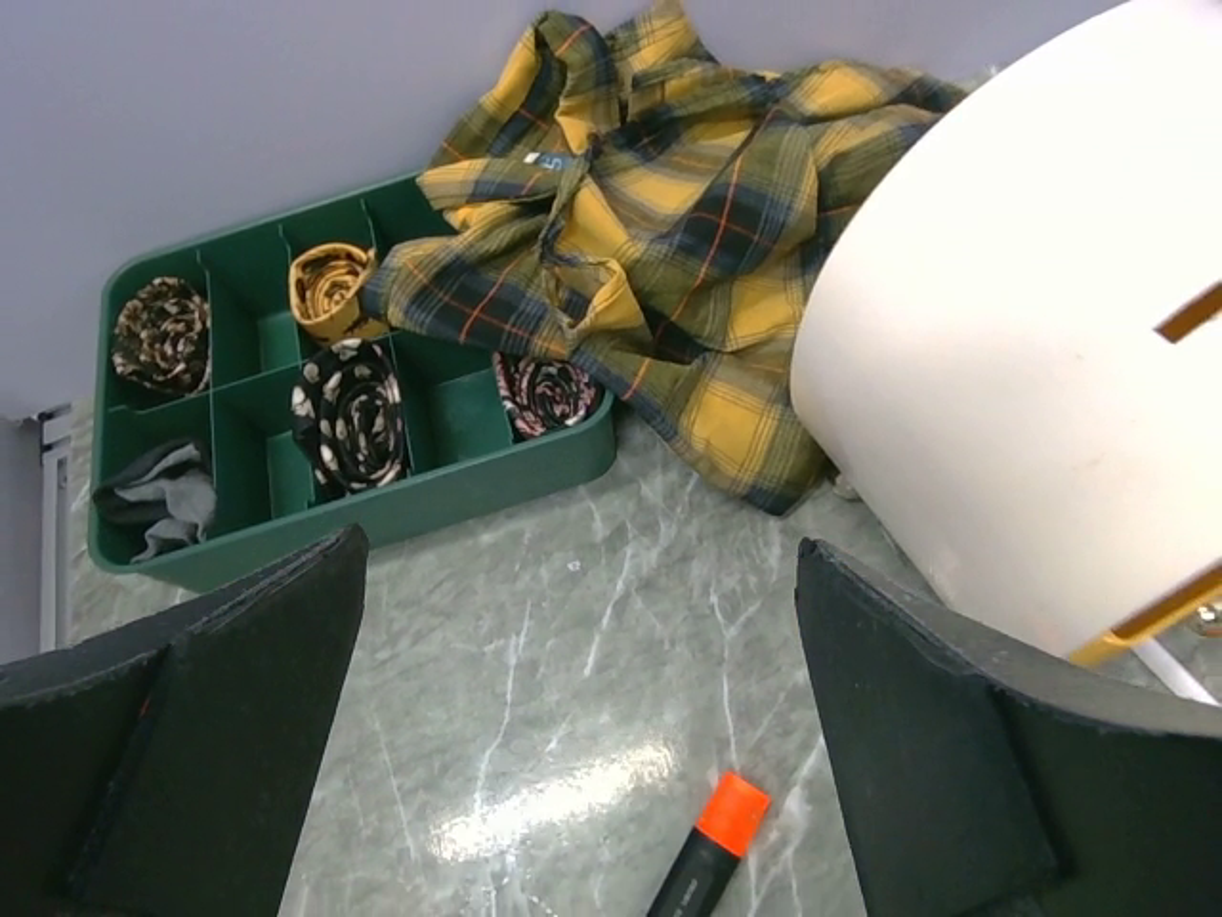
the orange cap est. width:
26 mm
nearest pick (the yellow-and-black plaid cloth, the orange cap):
The orange cap
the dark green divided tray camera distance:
406 mm
